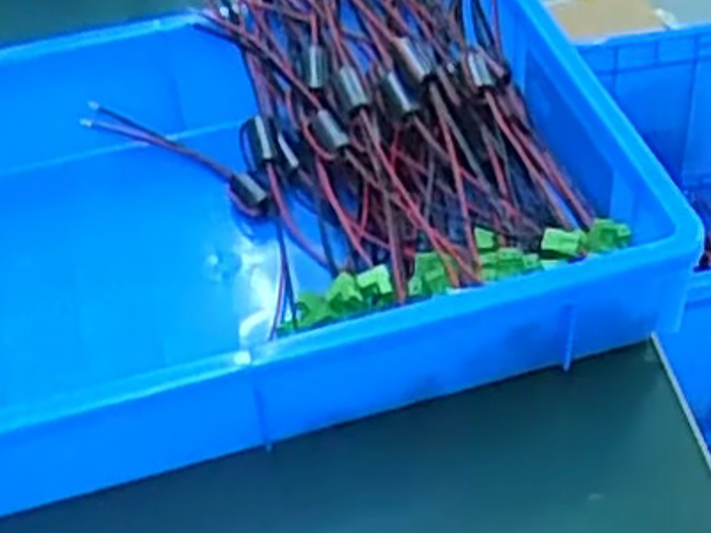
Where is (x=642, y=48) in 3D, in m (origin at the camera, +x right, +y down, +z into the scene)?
(0.297, -0.226, 1.227)

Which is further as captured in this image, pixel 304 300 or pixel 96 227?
pixel 96 227

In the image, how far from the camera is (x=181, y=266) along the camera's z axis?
65.5 cm

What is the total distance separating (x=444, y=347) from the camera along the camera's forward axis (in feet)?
1.776

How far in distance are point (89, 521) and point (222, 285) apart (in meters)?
0.145

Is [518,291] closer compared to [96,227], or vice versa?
[518,291]

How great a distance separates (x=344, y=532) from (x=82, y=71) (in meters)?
0.311

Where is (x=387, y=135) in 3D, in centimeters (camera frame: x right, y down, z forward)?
(1.8, -7.0, 65.1)

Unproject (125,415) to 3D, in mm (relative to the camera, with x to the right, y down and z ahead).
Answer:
(-93, 61, 513)

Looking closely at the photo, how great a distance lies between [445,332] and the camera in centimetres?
53.1

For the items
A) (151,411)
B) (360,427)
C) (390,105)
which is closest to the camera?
(151,411)

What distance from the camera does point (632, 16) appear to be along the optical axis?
1.376 metres

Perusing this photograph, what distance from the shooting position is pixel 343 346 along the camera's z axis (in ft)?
1.704

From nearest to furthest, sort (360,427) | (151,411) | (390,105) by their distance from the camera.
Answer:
(151,411) < (360,427) < (390,105)

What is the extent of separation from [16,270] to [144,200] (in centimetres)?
7.8

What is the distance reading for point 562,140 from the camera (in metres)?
0.630

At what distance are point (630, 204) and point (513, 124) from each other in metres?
0.092

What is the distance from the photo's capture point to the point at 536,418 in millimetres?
573

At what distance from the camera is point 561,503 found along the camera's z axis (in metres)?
0.544

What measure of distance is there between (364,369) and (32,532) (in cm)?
16.0

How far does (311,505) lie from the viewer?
54.9 cm

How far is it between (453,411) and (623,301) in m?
0.097

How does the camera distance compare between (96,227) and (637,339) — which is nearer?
(637,339)
